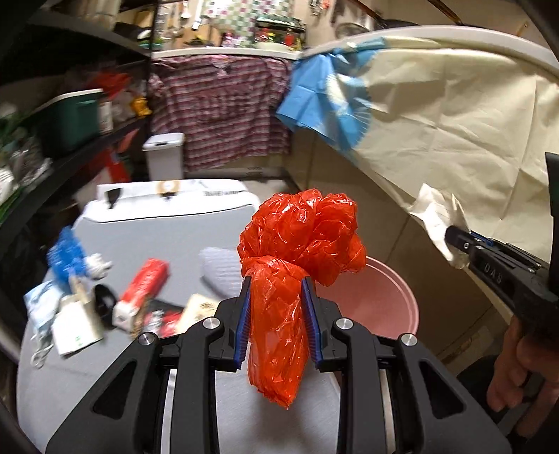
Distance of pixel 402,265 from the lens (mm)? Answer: 491
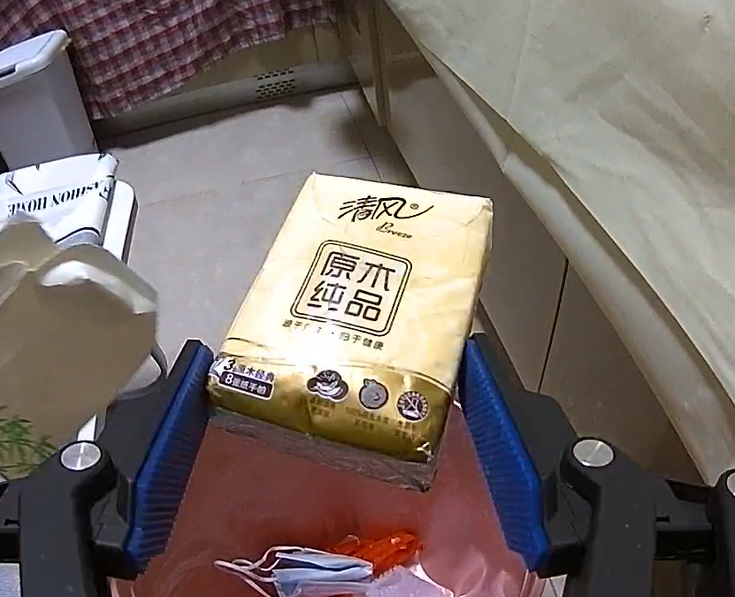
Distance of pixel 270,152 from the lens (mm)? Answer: 1110
